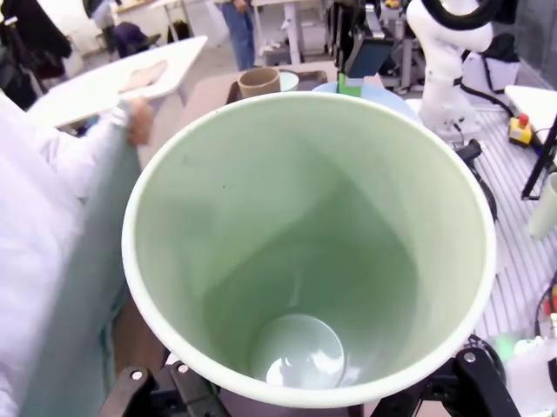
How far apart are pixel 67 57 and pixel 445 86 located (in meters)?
3.063

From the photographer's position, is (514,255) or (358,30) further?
(514,255)

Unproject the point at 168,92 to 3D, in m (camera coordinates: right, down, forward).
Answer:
(-0.410, -0.455, 1.085)

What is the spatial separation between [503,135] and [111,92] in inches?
61.18

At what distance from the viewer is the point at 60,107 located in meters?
1.270

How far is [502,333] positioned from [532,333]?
0.247ft

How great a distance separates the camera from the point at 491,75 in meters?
1.763

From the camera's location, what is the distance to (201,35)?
357.0 centimetres

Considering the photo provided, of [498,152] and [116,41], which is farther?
[116,41]

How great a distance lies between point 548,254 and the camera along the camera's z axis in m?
0.571

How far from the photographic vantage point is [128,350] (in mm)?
456

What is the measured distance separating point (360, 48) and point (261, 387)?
0.234 metres

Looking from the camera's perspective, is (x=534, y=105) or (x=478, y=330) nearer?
(x=478, y=330)

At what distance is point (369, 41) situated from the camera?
0.205m

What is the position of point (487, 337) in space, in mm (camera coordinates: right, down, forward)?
(417, 247, 495)

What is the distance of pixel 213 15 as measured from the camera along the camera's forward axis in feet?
10.938

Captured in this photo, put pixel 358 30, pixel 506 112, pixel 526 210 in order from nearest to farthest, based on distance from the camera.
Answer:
1. pixel 358 30
2. pixel 526 210
3. pixel 506 112

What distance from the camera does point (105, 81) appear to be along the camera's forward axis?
1.319m

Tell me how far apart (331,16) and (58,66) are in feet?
10.396

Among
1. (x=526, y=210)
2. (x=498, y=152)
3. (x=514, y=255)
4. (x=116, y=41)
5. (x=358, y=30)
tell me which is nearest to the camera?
(x=358, y=30)

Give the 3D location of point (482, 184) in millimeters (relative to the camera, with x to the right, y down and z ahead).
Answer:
(554, -78, 729)

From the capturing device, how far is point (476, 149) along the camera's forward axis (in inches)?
29.79

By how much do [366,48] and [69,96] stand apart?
1.688m
